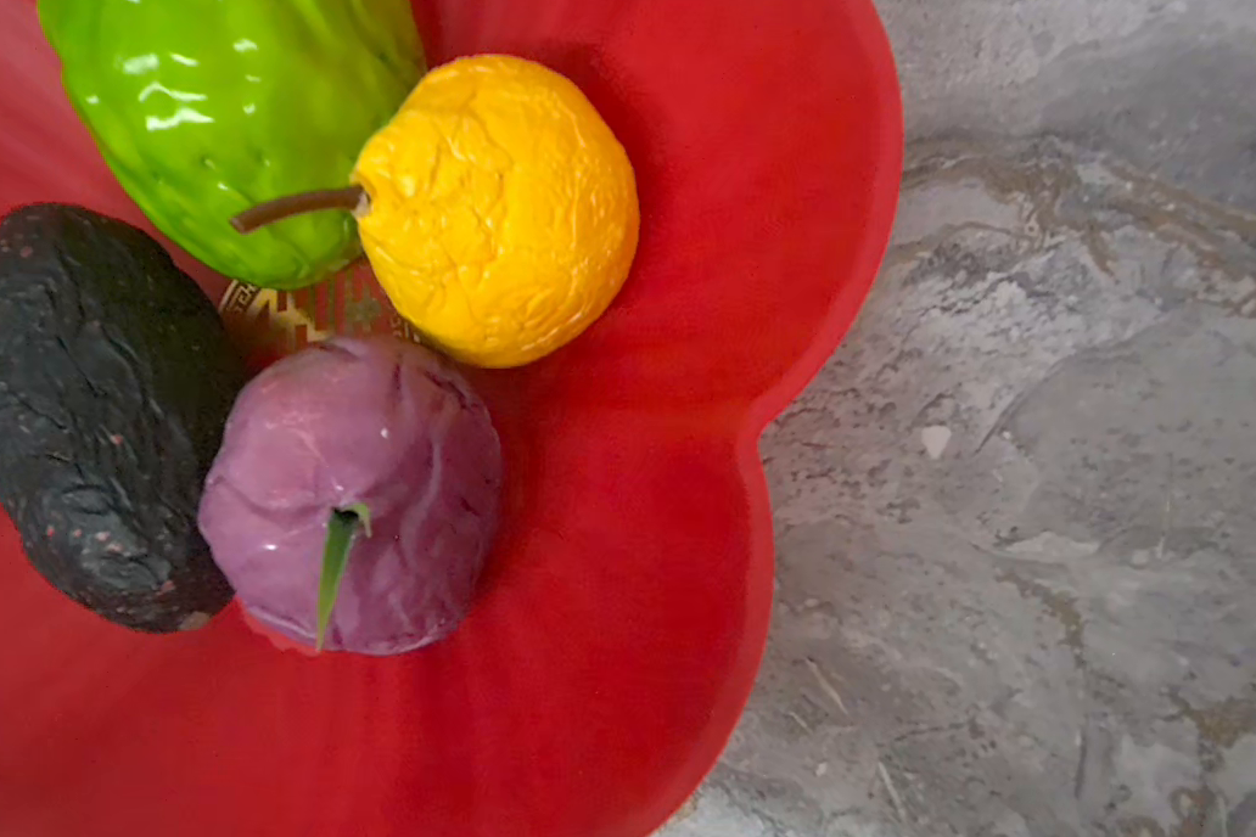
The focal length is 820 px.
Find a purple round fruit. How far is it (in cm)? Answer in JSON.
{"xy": [348, 507], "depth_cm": 13.1}
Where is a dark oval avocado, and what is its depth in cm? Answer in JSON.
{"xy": [96, 371], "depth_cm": 15.8}
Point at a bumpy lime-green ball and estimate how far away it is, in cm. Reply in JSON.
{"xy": [218, 6], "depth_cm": 13.7}
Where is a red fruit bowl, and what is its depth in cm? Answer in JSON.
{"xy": [186, 797], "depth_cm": 16.9}
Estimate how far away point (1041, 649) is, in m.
0.150
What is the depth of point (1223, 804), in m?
0.140
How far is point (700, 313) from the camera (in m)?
0.148
